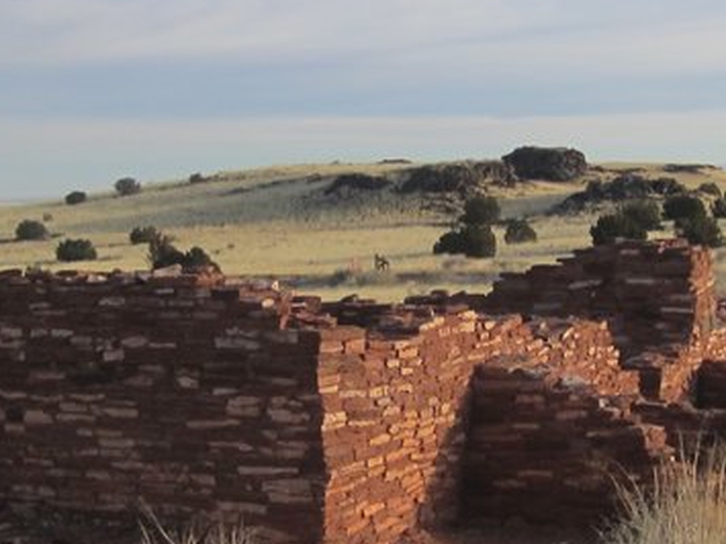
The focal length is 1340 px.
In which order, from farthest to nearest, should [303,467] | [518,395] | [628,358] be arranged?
[628,358]
[518,395]
[303,467]

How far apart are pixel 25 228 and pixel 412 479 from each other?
59490 millimetres

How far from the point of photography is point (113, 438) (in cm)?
855

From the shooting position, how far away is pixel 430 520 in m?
9.28

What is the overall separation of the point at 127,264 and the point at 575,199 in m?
28.3

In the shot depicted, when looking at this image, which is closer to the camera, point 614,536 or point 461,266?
point 614,536

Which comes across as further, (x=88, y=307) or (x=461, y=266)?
(x=461, y=266)

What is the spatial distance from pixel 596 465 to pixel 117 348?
11.0 feet

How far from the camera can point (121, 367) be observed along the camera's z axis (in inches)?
337

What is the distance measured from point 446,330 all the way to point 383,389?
1.00 metres

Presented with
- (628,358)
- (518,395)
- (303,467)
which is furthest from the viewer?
(628,358)

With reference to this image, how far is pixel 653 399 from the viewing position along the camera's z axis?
1174 centimetres

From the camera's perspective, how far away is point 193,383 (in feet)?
27.3

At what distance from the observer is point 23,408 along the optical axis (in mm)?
8868

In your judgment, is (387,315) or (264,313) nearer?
(264,313)

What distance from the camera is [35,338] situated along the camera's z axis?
8815mm

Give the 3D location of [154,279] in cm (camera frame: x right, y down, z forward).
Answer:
(-132, 5, 863)

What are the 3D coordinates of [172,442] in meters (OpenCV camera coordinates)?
(-1.18, 1.07, 8.38)

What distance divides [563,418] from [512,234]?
3891 centimetres

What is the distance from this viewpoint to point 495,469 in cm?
961

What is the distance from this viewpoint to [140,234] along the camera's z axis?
57.1 metres

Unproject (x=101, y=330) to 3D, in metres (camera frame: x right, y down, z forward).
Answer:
(-1.66, 0.38, 8.63)

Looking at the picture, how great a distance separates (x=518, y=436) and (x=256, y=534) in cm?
232
